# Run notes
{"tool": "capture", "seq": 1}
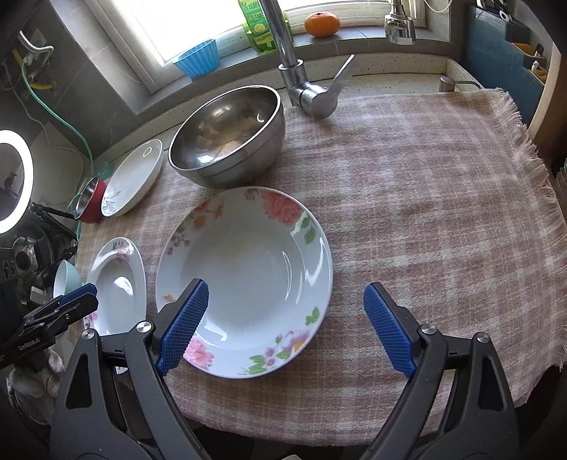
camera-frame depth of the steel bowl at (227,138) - 25.4cm
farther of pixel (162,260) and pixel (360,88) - pixel (360,88)
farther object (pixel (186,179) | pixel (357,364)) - pixel (186,179)
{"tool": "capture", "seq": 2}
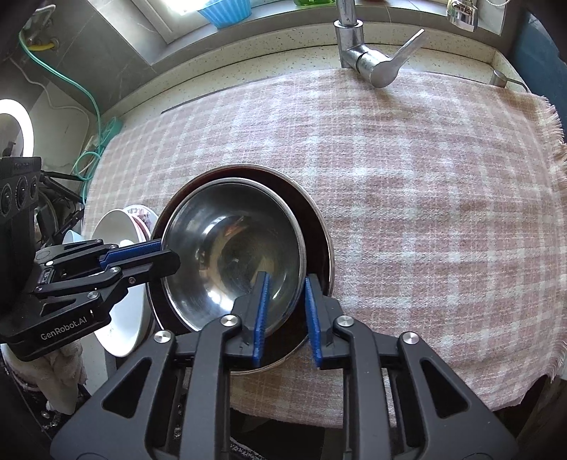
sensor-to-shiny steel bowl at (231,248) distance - 16.6cm
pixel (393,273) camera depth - 16.8cm
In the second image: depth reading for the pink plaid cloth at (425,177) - 17.8cm
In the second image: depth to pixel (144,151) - 31.5cm
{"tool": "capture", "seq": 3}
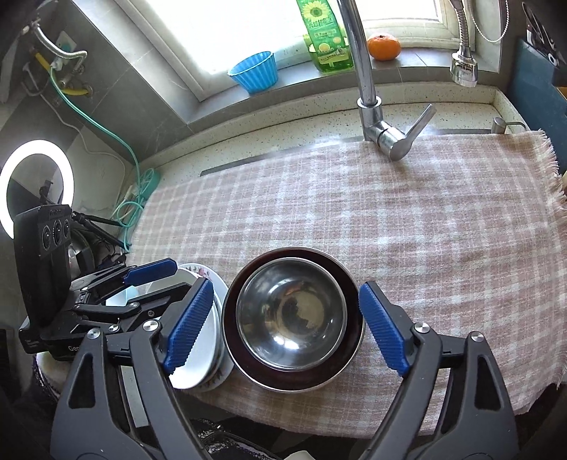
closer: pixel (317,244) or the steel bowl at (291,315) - the steel bowl at (291,315)
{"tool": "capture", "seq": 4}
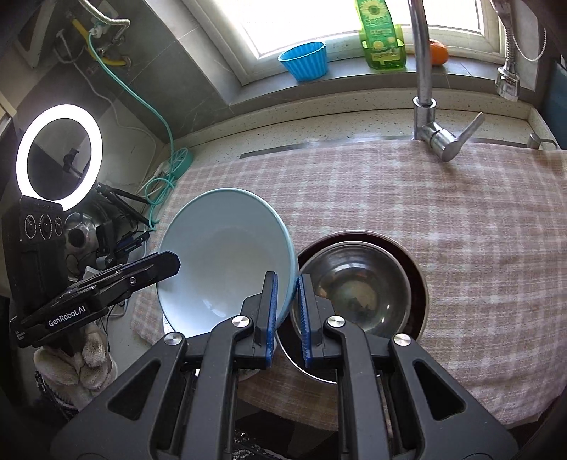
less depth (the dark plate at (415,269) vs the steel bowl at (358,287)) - the dark plate
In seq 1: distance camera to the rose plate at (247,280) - 20.6cm
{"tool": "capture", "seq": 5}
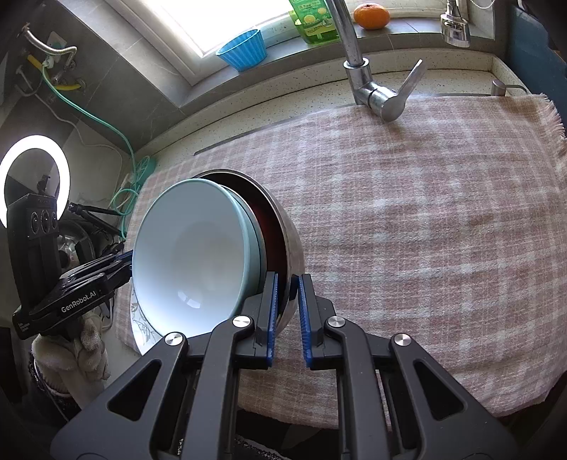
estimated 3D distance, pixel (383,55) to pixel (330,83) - 13.5cm
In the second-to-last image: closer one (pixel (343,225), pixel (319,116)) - pixel (343,225)
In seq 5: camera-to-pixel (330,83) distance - 38.8cm
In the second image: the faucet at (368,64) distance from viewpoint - 18.5cm
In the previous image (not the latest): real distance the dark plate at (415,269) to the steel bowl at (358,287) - 6.1cm
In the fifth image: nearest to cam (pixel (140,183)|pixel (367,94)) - pixel (367,94)
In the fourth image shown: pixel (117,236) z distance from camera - 63.4cm
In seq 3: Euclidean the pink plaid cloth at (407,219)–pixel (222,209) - 30.1cm
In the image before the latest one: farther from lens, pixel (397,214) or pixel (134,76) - pixel (134,76)
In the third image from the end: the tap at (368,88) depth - 23.7cm
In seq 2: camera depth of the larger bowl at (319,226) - 12.3cm
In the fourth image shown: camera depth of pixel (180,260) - 15.9cm
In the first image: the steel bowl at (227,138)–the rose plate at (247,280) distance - 17.4cm
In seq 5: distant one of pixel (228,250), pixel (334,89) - pixel (334,89)
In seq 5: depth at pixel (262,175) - 31.4cm
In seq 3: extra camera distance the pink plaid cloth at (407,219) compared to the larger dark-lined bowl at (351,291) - 7.0cm
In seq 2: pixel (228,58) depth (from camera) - 35.6cm
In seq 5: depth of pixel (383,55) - 29.9cm
